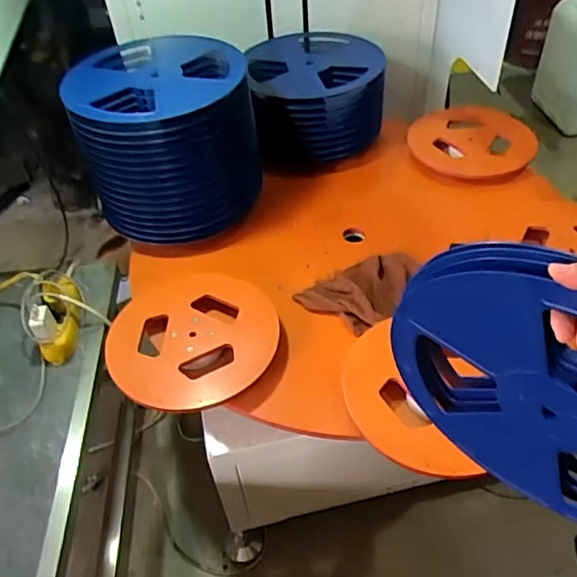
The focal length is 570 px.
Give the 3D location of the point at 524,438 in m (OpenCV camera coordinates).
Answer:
(0.233, 0.149, 0.561)

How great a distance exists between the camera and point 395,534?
1144mm

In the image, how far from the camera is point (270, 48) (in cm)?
117.3

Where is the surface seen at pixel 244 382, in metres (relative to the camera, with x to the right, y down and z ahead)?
(-0.064, 0.138, 0.829)

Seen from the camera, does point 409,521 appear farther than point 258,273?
Yes

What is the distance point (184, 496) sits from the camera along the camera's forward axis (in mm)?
1204

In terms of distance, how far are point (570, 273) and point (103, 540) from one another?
1.115 metres

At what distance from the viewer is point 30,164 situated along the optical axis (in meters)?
1.699

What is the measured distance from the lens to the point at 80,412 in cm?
90.2

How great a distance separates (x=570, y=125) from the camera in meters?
1.888

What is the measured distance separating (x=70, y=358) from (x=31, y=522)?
0.286 m

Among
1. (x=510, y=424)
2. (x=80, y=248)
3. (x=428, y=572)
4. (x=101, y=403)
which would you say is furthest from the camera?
(x=80, y=248)

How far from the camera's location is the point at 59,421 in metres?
0.879

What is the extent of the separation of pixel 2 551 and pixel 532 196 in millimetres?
1071

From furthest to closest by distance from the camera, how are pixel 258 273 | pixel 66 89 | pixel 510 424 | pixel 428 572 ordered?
1. pixel 428 572
2. pixel 258 273
3. pixel 66 89
4. pixel 510 424

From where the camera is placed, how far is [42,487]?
2.609 feet

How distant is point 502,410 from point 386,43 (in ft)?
3.042

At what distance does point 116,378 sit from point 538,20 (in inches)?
77.45

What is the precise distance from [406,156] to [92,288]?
2.212ft

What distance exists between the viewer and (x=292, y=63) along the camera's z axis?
1.131 meters

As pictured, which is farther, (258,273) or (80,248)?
(80,248)

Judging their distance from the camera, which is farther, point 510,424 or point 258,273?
point 258,273

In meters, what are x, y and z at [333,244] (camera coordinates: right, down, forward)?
(0.086, -0.083, 1.068)
